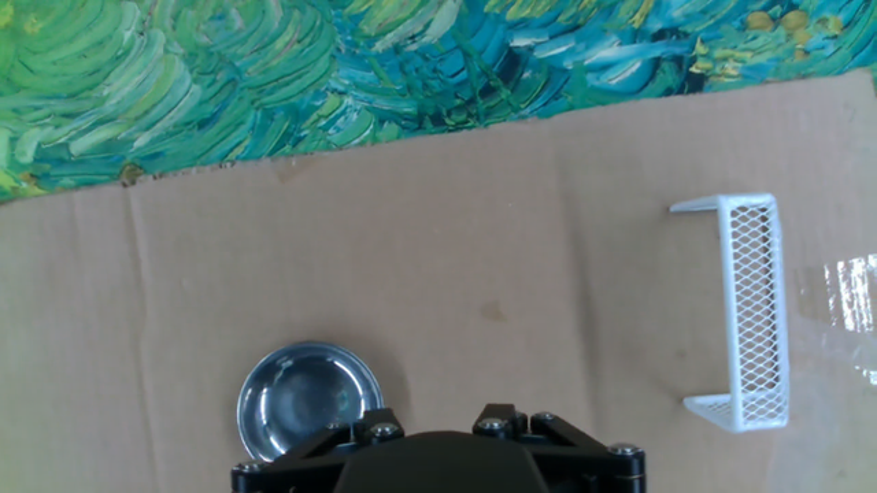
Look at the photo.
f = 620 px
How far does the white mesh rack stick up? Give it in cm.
6.7 cm

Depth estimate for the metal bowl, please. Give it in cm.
34.1 cm

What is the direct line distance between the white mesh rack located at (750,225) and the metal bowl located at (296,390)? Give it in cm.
26.3 cm

